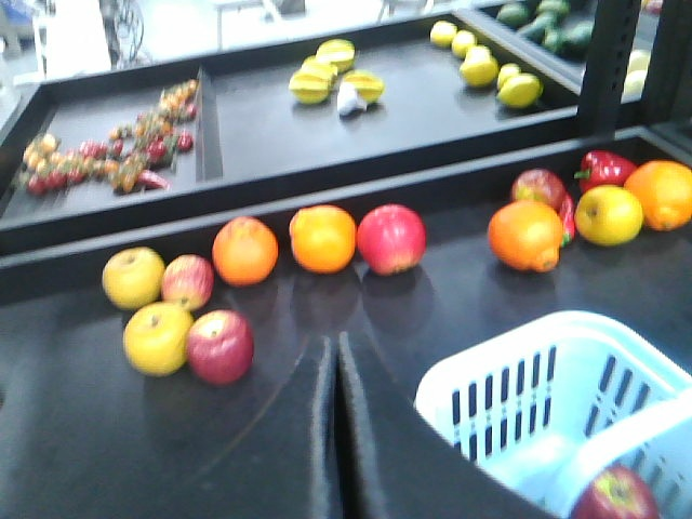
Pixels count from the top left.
<question>which one closer to camera, the basket located at <508, 374> or the spot at pixel <70, 196>?</question>
<answer>basket located at <508, 374></answer>
